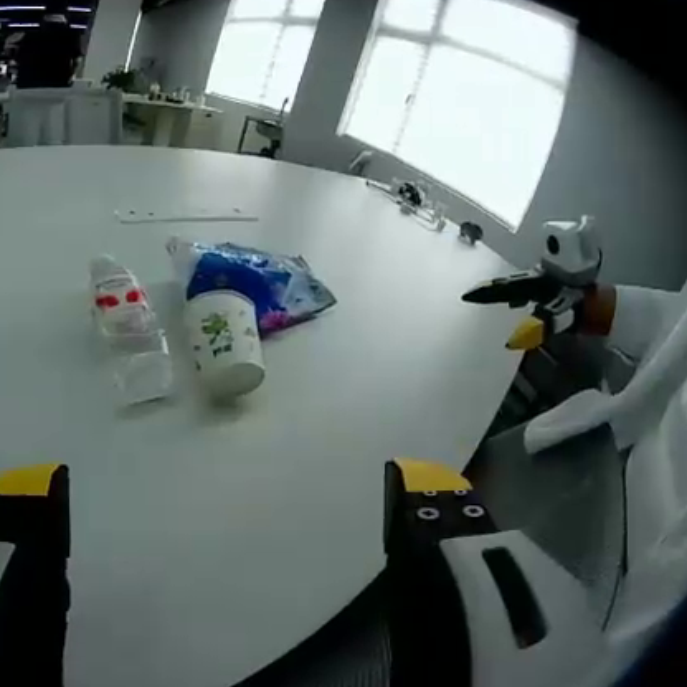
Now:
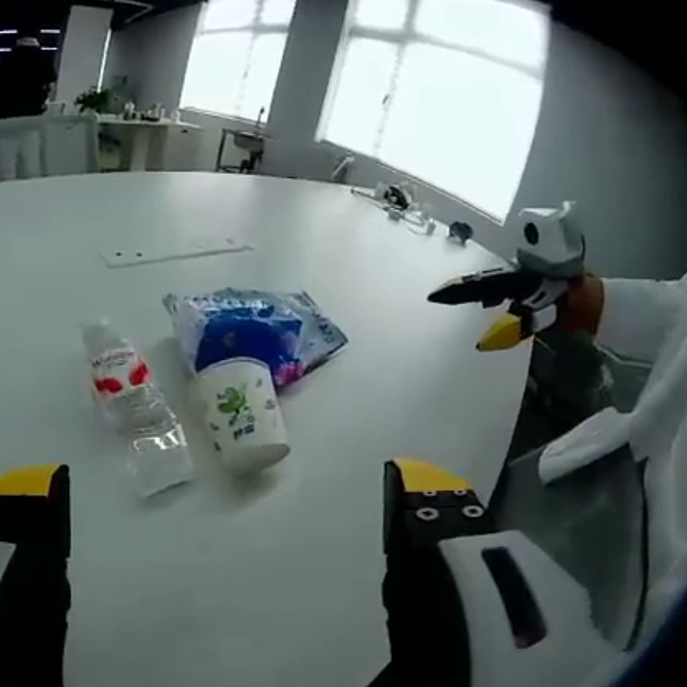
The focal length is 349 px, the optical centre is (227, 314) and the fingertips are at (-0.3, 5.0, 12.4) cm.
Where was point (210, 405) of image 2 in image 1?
[195, 329]
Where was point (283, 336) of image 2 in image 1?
[272, 286]
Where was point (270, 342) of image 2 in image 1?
[260, 291]
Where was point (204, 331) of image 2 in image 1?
[197, 266]
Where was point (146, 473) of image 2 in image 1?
[131, 382]
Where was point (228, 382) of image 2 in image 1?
[213, 308]
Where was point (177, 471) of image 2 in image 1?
[159, 384]
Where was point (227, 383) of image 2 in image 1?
[211, 310]
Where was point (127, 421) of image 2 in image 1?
[121, 340]
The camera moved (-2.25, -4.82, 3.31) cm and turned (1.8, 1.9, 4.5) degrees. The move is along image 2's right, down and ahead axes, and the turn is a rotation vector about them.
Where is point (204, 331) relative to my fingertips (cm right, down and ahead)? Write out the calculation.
Match in image 1: (197, 266)
Lens distortion: small
With the camera's turn undone = (197, 266) rotated by (-1.8, -1.9, -4.5) degrees = (182, 280)
Parallax in y = 280 - 331 = -51 px
Pixels from centre = 280 - 314 = -34 px
Depth = (focal length * move down - pixels from centre * move ahead) / parallax = (349 * (-4.82) - (-34) * 3.31) / (-51) = (-1682.18 - (-112.54)) / (-51) = -1569.64 / (-51) = 30.8 cm
Right of the camera = (x - centre x) * depth / focal length = (204 - 227) * 30.8 / 349 = -2.0 cm
Down from the camera = (y - centre y) * depth / focal length = (331 - 314) * 30.8 / 349 = 1.5 cm
Offset = (right, down, depth) - fingertips = (-2.0, 1.5, 30.8) - (-0.3, 5.0, 12.4) = (-1.7, -3.5, 18.4) cm
Between the fingers? no
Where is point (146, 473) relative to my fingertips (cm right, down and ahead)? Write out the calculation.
Match in image 1: (131, 382)
Lens distortion: too large to triangulate
Estimated depth ~ 23.8 cm
Right of the camera ~ -6.1 cm
Down from the camera ~ 11.9 cm
Offset = (right, down, depth) - fingertips = (-6.1, 11.9, 23.8) - (-0.3, 5.0, 12.4) = (-5.8, 6.9, 11.4) cm
Between the fingers? no
